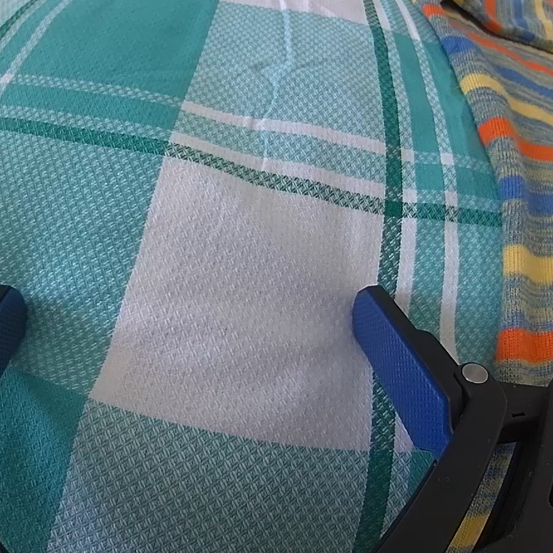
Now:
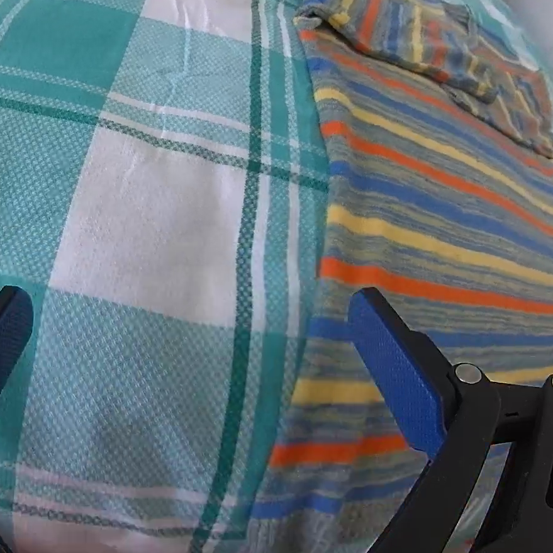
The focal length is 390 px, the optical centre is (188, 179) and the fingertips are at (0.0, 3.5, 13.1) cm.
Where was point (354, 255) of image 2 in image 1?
[540, 318]
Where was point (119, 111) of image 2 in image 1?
[199, 131]
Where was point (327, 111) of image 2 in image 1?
[482, 104]
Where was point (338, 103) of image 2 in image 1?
[493, 92]
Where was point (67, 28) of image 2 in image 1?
[123, 23]
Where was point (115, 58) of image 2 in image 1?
[190, 54]
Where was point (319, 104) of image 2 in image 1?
[470, 97]
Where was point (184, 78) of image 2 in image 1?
[289, 74]
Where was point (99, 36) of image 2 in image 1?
[167, 28]
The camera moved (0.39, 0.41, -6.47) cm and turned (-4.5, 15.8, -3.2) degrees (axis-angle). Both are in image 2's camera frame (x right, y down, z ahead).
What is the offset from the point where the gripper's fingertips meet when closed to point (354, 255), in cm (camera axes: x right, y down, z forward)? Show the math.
Same point in image 1: (540, 318)
Lens distortion: too large to triangulate
Depth ≈ 16.9 cm
Right of the camera ≈ 7.8 cm
Down from the camera ≈ 3.6 cm
From the fingertips = (right, down, depth) − fingertips = (7.8, 3.6, 16.9) − (0.0, 3.5, 13.1) = (7.8, 0.1, 3.8) cm
If I closed now, would that point be between the fingertips? no
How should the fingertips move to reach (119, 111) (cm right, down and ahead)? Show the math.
Same point in image 1: (199, 131)
Lens distortion: small
With the camera's turn undone = (199, 131) rotated by (4.5, -15.8, 3.2) degrees = (93, 95)
Disparity in x = 93 − 119 = -26 px
Pixels from centre = 93 − 188 = -95 px
Depth = (focal length × move right − pixels from centre × move ahead) / disparity = (390 × 0.39 − (-95) × (-6.47)) / (-26) = (152.1 − 614.65) / (-26) = -462.55 / (-26) = 17.8 cm
Right of the camera = (x − centre x) × depth / focal length = (119 − 188) × 17.8 / 390 = -3.1 cm
Down from the camera = (y − centre y) × depth / focal length = (111 − 179) × 17.8 / 390 = -3.1 cm
From the fingertips = (right, down, depth) − fingertips = (-3.1, -3.1, 17.8) − (0.0, 3.5, 13.1) = (-3.1, -6.6, 4.7) cm
If I closed now, would that point be between the fingertips? no
